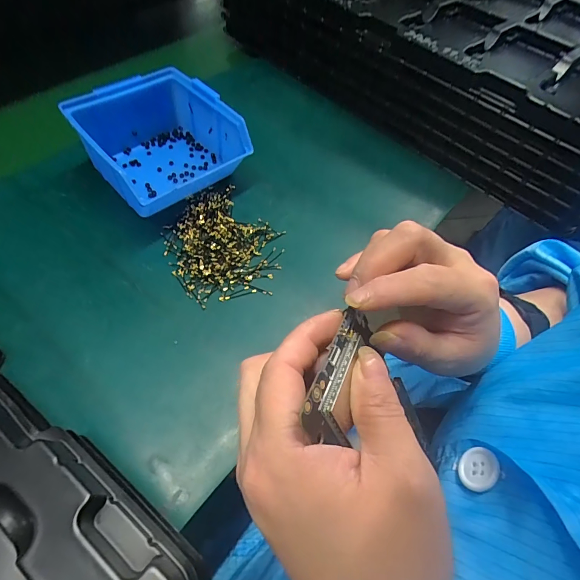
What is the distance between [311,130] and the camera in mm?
446

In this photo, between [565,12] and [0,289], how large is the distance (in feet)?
2.470

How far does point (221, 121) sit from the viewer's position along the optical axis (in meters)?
0.346

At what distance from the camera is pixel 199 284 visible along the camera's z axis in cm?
30.5

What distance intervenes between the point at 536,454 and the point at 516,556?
43mm

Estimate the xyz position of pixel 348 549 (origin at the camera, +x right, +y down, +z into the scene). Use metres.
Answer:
(0.017, 0.075, 0.103)

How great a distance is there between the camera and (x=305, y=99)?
0.464m

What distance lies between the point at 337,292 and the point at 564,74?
0.356 meters

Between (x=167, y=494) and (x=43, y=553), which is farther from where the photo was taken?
(x=167, y=494)

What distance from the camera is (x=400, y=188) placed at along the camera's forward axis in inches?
16.00

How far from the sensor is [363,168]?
1.398 feet

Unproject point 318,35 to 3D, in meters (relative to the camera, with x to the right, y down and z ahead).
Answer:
(0.034, -0.307, 0.430)

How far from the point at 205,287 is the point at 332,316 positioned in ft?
0.593

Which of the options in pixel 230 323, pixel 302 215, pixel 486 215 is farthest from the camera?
pixel 486 215

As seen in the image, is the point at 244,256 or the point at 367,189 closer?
the point at 244,256

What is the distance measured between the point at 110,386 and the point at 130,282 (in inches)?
3.59

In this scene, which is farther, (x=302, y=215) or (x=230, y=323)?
(x=302, y=215)

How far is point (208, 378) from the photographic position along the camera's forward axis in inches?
10.38

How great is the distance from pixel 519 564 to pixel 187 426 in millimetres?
192

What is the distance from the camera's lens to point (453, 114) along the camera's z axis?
0.382 m

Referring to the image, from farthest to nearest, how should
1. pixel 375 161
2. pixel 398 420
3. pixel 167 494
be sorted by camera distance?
pixel 375 161
pixel 167 494
pixel 398 420

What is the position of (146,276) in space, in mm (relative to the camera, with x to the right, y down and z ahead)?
(-125, -11, 310)

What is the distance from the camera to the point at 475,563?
139mm
